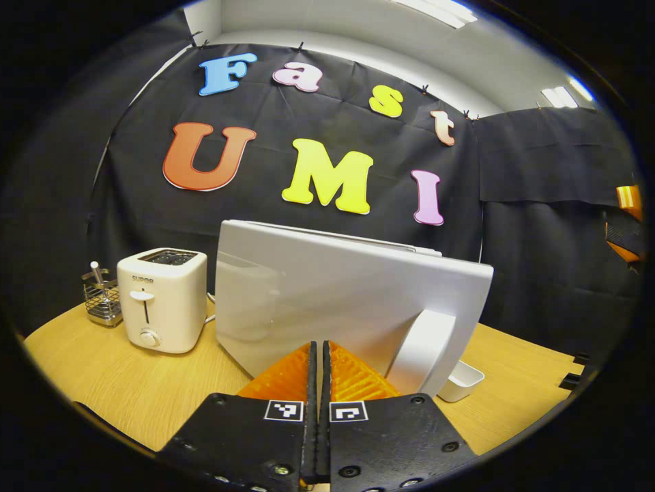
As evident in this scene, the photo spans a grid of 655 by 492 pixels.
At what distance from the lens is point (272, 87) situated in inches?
25.28

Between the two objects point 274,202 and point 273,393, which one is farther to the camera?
point 274,202

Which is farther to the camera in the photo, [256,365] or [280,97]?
[280,97]

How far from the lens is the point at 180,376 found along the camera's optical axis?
0.194m

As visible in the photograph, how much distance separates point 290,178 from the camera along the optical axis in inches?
28.02

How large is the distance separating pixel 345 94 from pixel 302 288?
0.995 metres

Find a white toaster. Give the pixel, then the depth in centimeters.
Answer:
(162, 301), 22.6 centimeters

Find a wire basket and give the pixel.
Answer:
[100, 301]

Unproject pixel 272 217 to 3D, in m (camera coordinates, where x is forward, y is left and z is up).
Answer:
(0.702, 0.182, 0.107)

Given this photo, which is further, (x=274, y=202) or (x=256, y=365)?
(x=274, y=202)

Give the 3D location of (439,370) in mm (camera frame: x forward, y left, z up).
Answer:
(112, -77, -96)

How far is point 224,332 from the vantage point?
27.3 cm

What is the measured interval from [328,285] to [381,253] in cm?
5.0

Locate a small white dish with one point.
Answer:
[461,381]

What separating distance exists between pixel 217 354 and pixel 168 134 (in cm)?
78.4

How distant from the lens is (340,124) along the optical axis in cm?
76.0

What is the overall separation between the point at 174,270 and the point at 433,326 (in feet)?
1.015

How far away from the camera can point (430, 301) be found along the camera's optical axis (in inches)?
4.76

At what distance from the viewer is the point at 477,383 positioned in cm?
19.8

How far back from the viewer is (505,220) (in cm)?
84.0
